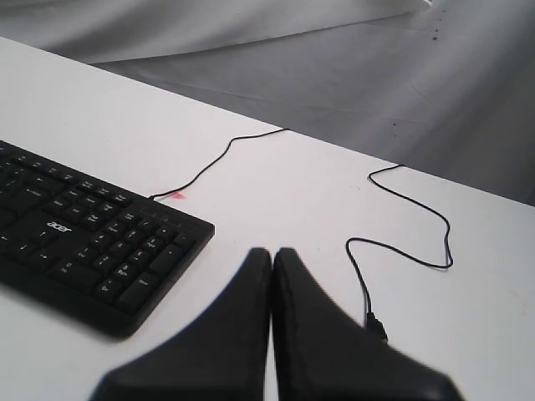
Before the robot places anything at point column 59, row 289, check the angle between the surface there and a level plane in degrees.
26
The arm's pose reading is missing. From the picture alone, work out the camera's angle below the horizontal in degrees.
32
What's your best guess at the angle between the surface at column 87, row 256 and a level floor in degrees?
4
